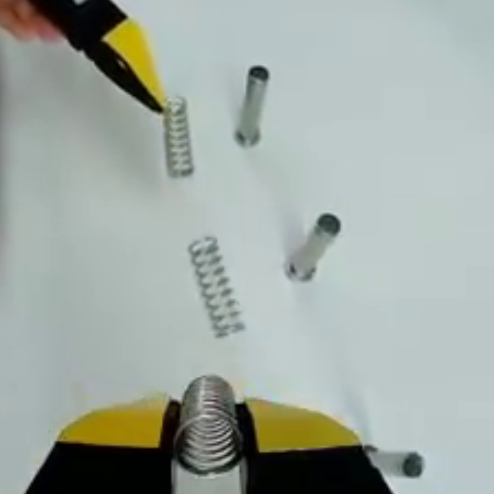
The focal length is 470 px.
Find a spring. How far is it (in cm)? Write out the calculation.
Location: (218, 293)
Edges: (199, 239), (231, 332)
Size in the image = √((231 - 199)² + (332 - 239)²) = 98 px
Real size ≈ 5.7 cm
Distance = focal length · real size / size in the image = 470 · 5.7 / 98 = 27.3 cm
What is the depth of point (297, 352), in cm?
23.8
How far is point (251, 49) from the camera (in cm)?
35.3
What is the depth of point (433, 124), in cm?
32.6
